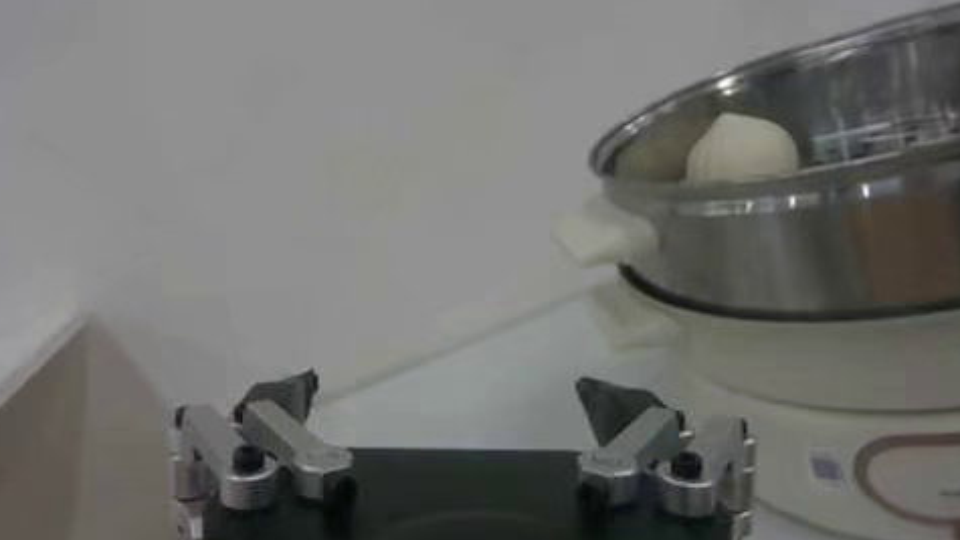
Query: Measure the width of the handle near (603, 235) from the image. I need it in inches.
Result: around 1.8 inches
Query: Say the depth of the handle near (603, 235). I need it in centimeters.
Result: around 38.7 centimeters
